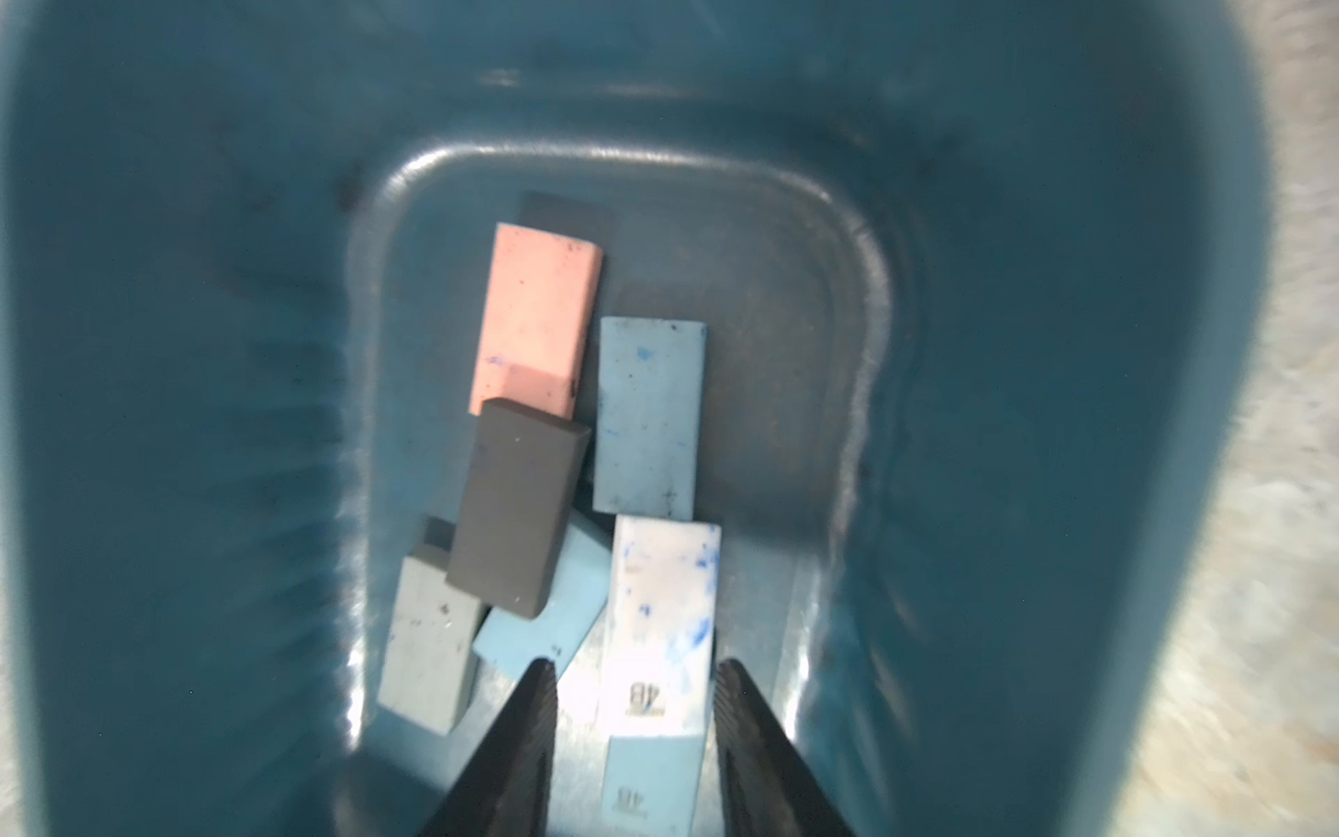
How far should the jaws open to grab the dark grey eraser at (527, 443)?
Maybe 0.025 m.
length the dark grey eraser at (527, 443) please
Approximately 0.045 m.
